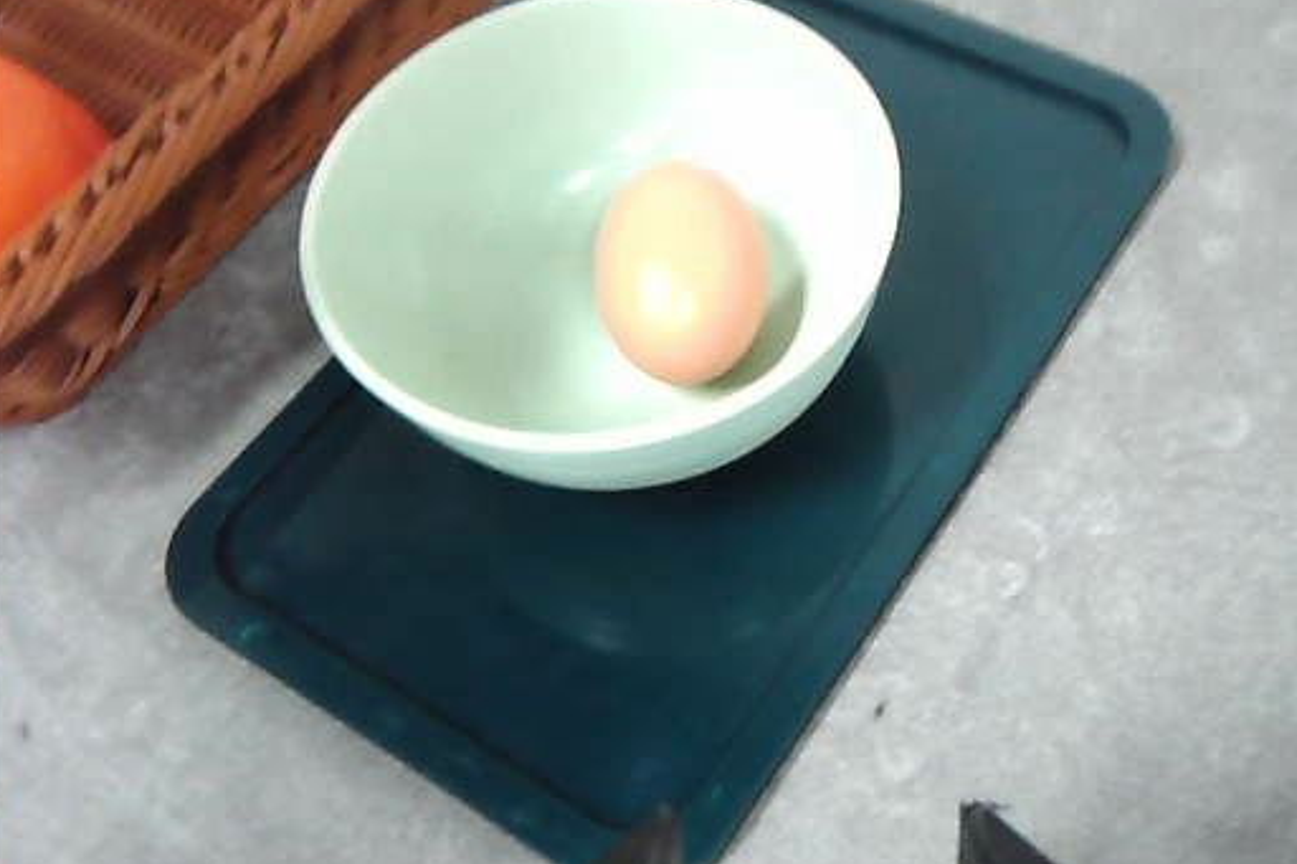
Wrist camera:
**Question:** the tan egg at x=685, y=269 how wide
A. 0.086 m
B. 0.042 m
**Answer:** B

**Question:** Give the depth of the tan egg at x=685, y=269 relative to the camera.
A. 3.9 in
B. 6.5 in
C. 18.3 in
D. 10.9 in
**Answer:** D

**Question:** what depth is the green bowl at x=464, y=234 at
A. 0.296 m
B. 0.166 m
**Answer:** A

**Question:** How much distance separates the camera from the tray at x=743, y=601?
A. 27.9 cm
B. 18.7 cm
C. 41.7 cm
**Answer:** A

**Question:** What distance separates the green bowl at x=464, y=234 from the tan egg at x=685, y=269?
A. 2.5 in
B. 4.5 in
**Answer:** A

